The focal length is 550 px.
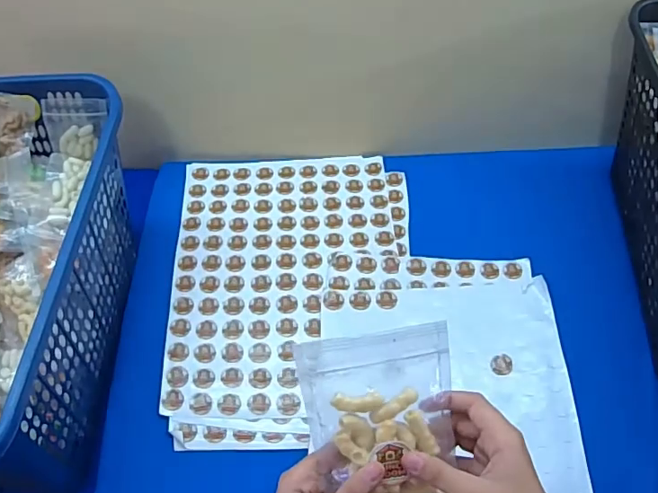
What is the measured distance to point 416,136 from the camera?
3.132ft

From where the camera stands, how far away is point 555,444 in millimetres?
681

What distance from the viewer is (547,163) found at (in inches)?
38.96

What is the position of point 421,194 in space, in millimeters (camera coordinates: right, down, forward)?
(162, -90, 954)

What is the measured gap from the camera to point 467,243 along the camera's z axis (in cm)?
88.5

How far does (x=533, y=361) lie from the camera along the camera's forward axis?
2.496 ft

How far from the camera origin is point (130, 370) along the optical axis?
2.409 ft

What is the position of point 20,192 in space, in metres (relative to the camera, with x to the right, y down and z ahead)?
(-0.424, -0.061, 0.672)

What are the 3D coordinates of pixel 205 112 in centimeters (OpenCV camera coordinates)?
(-20.7, -22.2, 88.7)

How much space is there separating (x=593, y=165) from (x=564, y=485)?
2.025ft

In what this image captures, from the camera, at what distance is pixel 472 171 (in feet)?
3.24

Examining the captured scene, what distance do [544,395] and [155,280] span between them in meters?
0.60

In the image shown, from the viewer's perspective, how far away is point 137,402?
0.71 metres

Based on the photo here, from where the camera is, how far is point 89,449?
25.18 inches

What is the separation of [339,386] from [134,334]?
50.7 centimetres
